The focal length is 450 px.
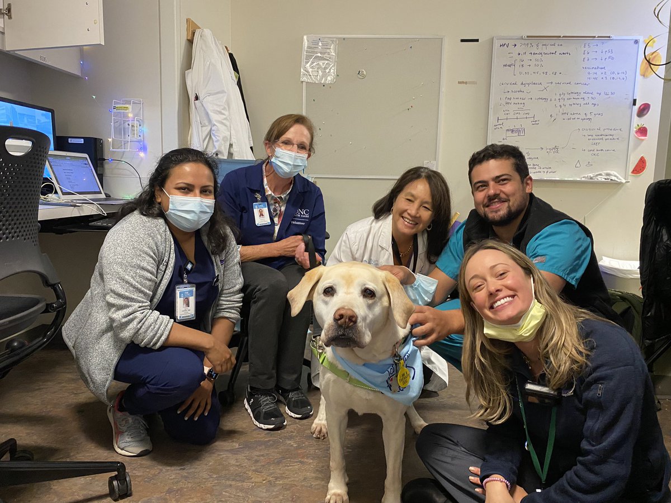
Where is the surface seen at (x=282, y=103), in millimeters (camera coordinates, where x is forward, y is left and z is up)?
(4039, 472, 1322)

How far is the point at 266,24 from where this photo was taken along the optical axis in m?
3.95

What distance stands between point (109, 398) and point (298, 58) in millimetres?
3099

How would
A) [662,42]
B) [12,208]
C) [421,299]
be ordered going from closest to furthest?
1. [12,208]
2. [421,299]
3. [662,42]

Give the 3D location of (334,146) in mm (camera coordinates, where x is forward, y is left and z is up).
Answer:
(4008, 12, 930)

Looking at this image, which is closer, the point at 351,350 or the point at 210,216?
the point at 351,350

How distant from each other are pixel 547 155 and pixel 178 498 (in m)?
3.66

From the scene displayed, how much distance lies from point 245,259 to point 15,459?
1.22 m

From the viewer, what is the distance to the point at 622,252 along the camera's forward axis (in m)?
3.93

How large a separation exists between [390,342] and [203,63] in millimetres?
2666

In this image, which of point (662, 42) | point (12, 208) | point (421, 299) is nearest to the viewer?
point (12, 208)

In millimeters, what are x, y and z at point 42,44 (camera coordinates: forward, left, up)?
(2516, 1633, 1150)

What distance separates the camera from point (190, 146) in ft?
10.9

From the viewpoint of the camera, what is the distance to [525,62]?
147 inches

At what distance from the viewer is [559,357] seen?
1.16 metres

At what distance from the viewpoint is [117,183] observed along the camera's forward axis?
3.23m

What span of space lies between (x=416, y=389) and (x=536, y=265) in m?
0.67

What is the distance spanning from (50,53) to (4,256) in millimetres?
2074

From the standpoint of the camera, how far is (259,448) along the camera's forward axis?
188 centimetres

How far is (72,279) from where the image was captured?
11.0ft

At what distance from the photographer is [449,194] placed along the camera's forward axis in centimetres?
217

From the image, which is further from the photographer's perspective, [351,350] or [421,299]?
[421,299]

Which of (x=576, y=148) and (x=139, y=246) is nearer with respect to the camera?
(x=139, y=246)
